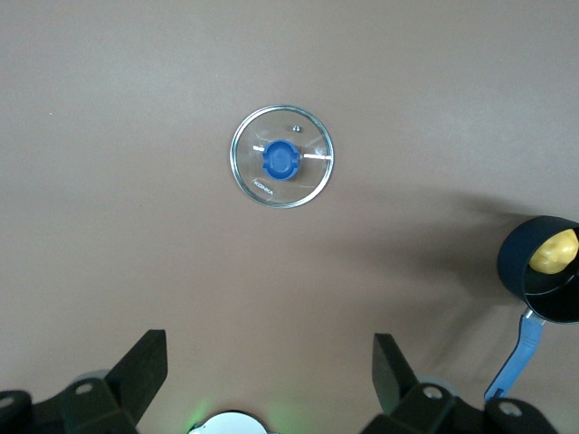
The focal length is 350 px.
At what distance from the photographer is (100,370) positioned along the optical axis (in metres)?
0.692

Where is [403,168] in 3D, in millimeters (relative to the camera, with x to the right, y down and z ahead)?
(191, -90, 600)

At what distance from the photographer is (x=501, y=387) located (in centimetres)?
58.9

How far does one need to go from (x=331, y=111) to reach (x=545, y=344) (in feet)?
2.000

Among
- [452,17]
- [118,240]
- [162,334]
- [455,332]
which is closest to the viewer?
[162,334]

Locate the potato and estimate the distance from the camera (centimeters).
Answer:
(554, 250), 58.3 centimeters

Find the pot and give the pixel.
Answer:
(520,271)

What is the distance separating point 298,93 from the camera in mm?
571

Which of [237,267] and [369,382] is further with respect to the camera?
[369,382]

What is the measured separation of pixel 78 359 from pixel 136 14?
64.0 cm

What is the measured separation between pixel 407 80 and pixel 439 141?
0.373ft

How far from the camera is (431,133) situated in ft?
1.922

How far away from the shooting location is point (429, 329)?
67.0 centimetres

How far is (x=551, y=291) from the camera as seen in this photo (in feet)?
2.080

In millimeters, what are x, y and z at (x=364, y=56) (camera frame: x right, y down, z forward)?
(115, -263, 558)

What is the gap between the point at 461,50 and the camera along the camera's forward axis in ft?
1.823

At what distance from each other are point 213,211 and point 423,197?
370 mm

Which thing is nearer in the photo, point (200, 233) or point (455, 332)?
point (200, 233)

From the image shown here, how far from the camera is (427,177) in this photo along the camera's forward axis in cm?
60.3
